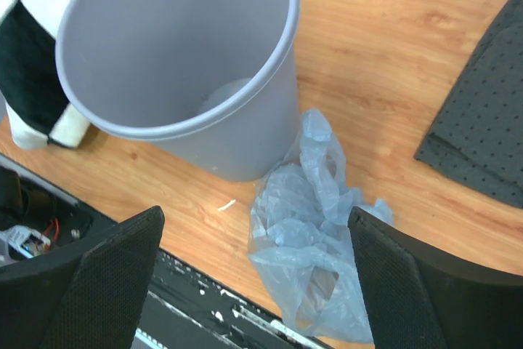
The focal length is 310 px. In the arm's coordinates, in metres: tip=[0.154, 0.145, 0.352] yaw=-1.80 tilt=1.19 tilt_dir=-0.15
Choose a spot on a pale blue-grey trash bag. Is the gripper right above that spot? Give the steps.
Pale blue-grey trash bag: at (301, 252)
Where the gripper would land: (302, 248)
Gap right in the image ≈ -0.002 m
Gap up in the image ≈ -0.005 m
Image right, in the arm's axes = (cos(yaw), sin(yaw)) = (cos(-1.80), sin(-1.80)) = (-0.227, -0.974)
Image up, in the arm's axes = (-sin(yaw), cos(yaw)) = (0.974, -0.227)
Move = gap right × image right + gap up × image up = -0.002 × (-0.227, -0.974) + (-0.005) × (0.974, -0.227) = (-0.004, 0.003) m
Target = tip + move = (0.154, 0.145) + (-0.004, 0.003) = (0.150, 0.148) m
Length of the move = √((-0.004)² + 0.003²) = 0.005 m
Lined up (within 0.02 m)? 0.005 < 0.02, so yes
